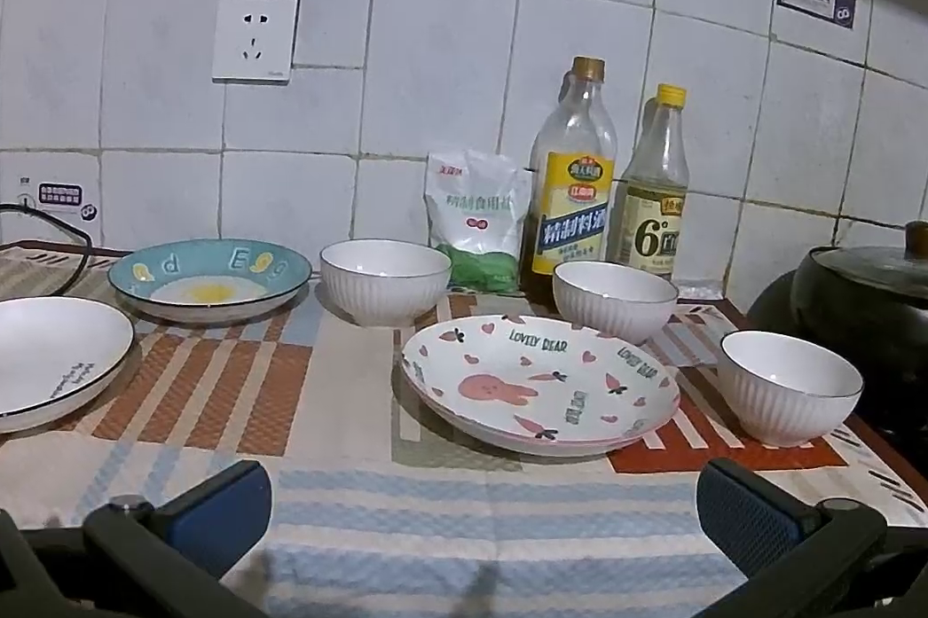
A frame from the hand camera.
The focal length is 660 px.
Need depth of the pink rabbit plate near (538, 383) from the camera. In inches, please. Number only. 19.9
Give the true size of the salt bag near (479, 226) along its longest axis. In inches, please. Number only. 5.9
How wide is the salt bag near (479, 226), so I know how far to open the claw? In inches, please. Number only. 3.9
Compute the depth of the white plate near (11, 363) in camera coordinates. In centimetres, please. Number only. 42.6
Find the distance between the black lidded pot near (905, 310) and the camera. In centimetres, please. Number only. 54.0
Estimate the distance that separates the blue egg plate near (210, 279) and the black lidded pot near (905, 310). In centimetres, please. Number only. 68.9
